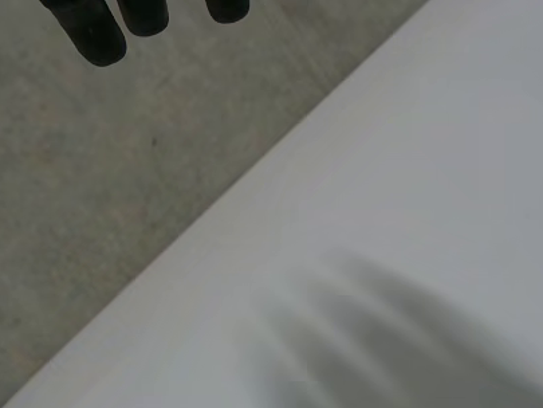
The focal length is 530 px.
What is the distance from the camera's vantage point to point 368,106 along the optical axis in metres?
0.54

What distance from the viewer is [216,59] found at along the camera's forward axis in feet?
2.00

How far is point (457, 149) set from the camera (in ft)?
1.19

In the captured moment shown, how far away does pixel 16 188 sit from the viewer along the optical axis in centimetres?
56.5

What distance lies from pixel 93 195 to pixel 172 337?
0.22 m

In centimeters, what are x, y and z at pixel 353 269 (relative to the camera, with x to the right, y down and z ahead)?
(5.3, 4.2, 34.1)

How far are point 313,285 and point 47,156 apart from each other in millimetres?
354

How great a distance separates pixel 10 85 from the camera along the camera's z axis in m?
0.55

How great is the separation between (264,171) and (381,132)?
171mm

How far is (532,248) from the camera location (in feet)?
0.81

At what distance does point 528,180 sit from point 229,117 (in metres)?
0.40

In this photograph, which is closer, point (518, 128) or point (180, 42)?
point (518, 128)

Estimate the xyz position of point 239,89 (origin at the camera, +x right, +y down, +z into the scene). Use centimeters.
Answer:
(-3.7, -13.6, 62.5)

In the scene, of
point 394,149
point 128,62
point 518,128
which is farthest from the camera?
point 128,62

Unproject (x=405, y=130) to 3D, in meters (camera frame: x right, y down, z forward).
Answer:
(0.114, -0.062, 0.441)

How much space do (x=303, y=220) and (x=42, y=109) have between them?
12.27 inches

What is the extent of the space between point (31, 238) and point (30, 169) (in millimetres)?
73

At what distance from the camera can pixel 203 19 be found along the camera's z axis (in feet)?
1.96

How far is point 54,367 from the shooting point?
0.58 meters

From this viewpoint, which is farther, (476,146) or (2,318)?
(2,318)

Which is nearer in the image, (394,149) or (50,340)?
(394,149)

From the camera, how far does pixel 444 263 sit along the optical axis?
0.28 m

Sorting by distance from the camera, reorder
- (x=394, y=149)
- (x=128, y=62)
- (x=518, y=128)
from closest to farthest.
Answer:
(x=518, y=128), (x=394, y=149), (x=128, y=62)
